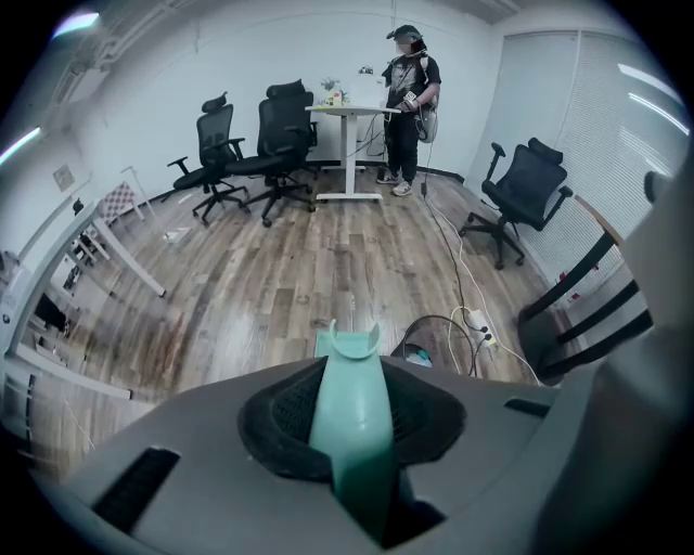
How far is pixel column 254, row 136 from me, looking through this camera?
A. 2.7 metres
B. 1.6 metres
B. 1.6 metres
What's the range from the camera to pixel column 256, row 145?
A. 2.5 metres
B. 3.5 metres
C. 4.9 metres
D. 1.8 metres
D. 1.8 metres
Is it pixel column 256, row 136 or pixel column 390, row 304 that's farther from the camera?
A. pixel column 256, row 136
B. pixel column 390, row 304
A. pixel column 256, row 136
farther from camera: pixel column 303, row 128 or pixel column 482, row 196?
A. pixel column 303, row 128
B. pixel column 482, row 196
B. pixel column 482, row 196
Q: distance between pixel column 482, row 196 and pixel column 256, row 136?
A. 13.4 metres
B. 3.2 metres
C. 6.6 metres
B. 3.2 metres
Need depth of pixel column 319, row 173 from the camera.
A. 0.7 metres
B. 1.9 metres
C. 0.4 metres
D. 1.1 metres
B. 1.9 metres
